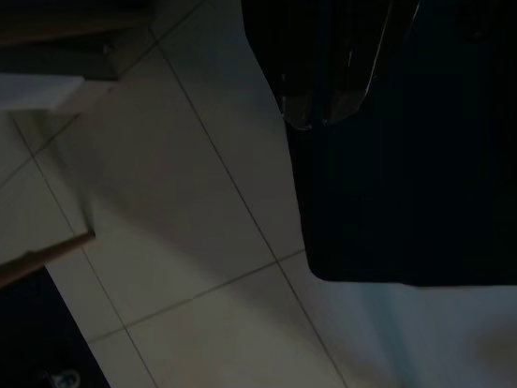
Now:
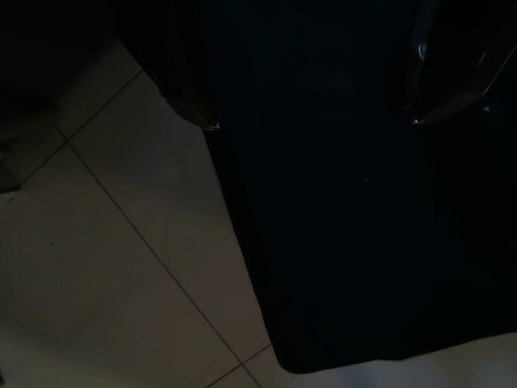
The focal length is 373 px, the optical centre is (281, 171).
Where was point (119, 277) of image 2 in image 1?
[186, 168]
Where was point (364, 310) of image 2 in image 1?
[396, 235]
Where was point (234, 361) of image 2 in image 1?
[271, 257]
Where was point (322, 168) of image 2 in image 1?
[378, 90]
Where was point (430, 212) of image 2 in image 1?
[481, 149]
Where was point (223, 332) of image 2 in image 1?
[265, 231]
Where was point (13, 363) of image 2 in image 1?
[102, 223]
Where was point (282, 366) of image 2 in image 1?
[311, 271]
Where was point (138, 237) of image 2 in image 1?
[205, 135]
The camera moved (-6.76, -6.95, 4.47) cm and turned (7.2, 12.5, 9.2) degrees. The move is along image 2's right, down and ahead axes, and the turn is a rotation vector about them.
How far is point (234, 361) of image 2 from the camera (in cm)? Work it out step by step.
In image 1: (271, 257)
Lens distortion: small
Without the rotation = (271, 257) rotated by (-7.2, -12.5, -9.2) degrees = (205, 318)
Disparity in y = 318 - 361 = -43 px
Pixels from centre = 318 - 171 = 147 px
Depth = (focal length · move down - pixels from centre · move ahead) / disparity = (373 · (-6.95) - 147 · 4.47) / (-43) = (-2592.35 - 657.09) / (-43) = -3249.44 / (-43) = 75.6 cm
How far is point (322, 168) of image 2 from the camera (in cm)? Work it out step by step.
In image 1: (378, 90)
Lens distortion: small
Without the rotation = (378, 90) rotated by (-7.2, -12.5, -9.2) degrees = (284, 132)
Disparity in x = 284 - 322 = -38 px
Pixels from centre = 284 - 281 = 3 px
Depth = (focal length · move right - pixels from centre · move ahead) / disparity = (373 · (-6.76) - 3 · 4.47) / (-38) = (-2521.48 - 13.41) / (-38) = -2534.89 / (-38) = 66.7 cm
